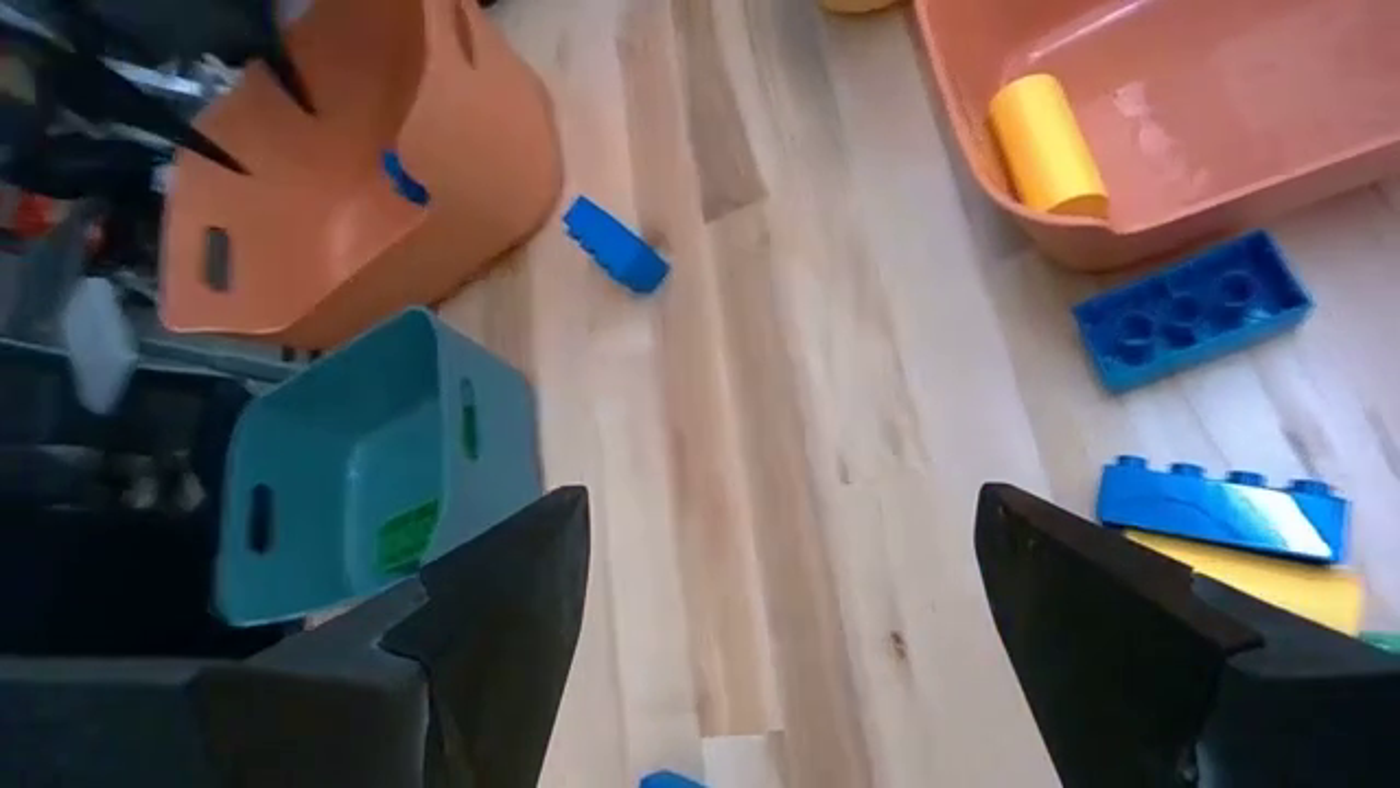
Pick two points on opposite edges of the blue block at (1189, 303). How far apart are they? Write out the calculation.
Real span ≈ 3.5 cm
Edges: (1174, 266), (1212, 357)
Span in pixels = √((1212 − 1174)² + (357 − 266)²) = 99 px
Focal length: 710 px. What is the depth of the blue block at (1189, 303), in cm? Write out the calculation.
Distance = focal length × real span ÷ span in pixels = 710 × 3.5 ÷ 99 = 25.1 cm
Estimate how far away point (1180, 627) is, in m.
0.064
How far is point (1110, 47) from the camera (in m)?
0.302
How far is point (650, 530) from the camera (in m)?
0.368
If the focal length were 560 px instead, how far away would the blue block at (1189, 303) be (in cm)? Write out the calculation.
Distance = focal length × real span ÷ span in pixels = 560 × 3.5 ÷ 99 = 19.8 cm
